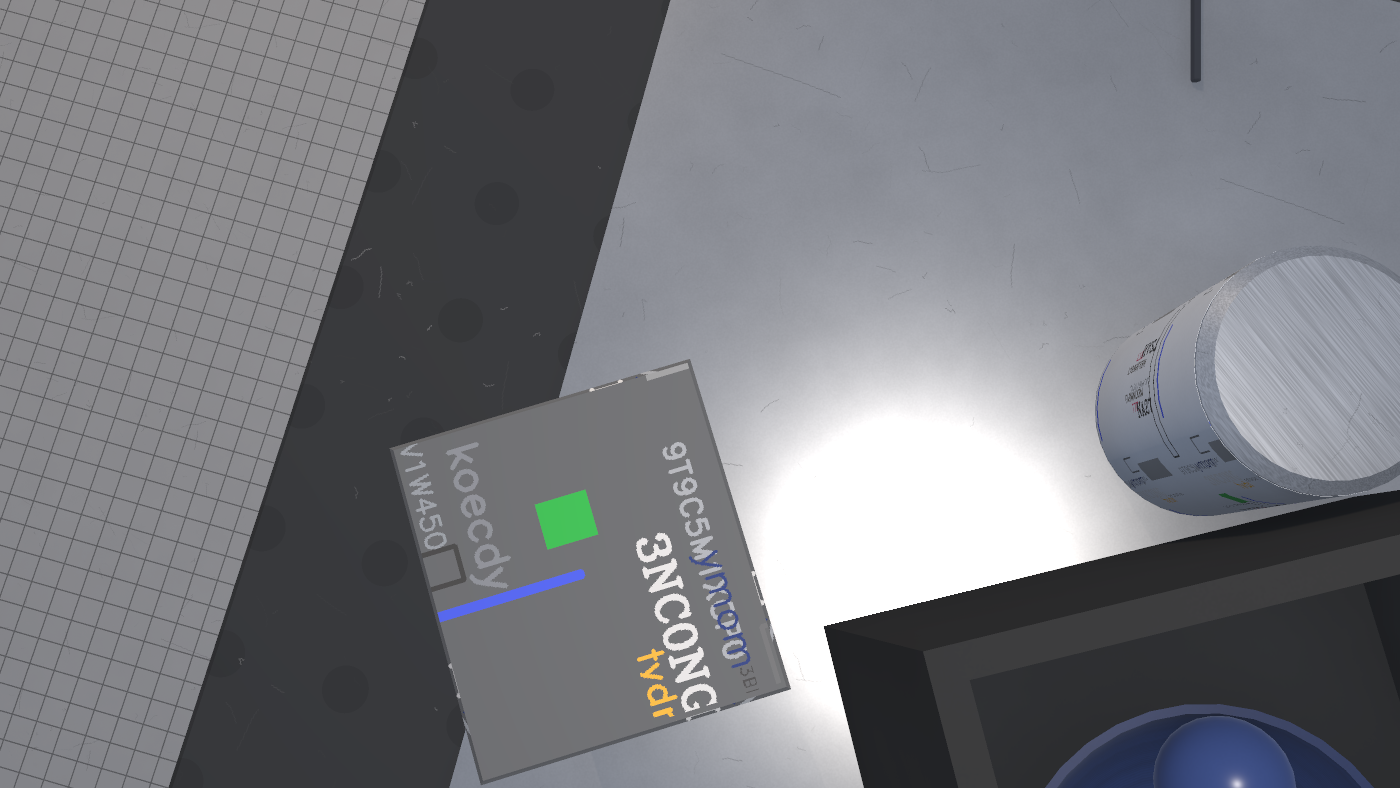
- Depth of the spot at (248,323) from the viewer?
(a) 0.259 m (b) 2.718 m (c) 0.567 m (d) 1.241 m
- (d)
- How much is the distance from the can at (1261,388) to the box at (587,571)?
(a) 0.369 m (b) 0.621 m (c) 1.046 m (d) 0.219 m
- (d)
- Please tell me the depth of the spot at (780,628) as seen from the camera.
(a) 0.231 m (b) 0.109 m (c) 0.490 m (d) 0.051 m
- (c)
- Which is further off, the can at (1261,388) or the box at (587,571)?
(a) the can (b) the box
- (a)
- Can you tell how far the spot at (5,667) is from the camera?
(a) 1.196 m (b) 0.776 m
- (a)
